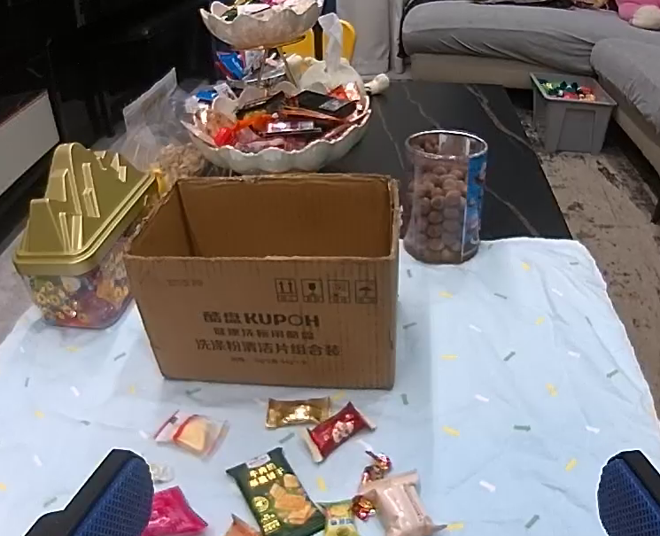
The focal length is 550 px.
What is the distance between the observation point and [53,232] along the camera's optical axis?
556 millimetres

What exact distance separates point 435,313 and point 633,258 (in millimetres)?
998

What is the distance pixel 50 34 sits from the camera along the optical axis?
1671 mm

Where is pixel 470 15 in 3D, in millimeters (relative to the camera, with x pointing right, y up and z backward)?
(538, 1007, -1949)

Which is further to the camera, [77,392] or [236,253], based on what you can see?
[236,253]

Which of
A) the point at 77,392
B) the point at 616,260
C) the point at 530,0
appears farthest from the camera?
the point at 530,0

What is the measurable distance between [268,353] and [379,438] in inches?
4.95

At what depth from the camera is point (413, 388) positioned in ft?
1.662

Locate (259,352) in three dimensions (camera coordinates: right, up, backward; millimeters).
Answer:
(-65, -76, -492)

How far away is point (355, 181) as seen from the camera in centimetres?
54.2

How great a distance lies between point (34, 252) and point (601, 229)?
4.624 ft

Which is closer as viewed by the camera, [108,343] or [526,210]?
[108,343]

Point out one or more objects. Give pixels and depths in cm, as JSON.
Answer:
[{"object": "pale pink packet", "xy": [404, 510], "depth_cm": 37.4}, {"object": "small green-and-yellow packet", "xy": [344, 525], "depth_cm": 38.3}]

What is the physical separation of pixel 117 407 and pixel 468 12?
200.3cm

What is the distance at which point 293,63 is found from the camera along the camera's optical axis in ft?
3.748

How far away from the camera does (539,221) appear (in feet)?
2.429

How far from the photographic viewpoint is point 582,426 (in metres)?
0.444

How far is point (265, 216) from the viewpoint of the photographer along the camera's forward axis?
577 millimetres
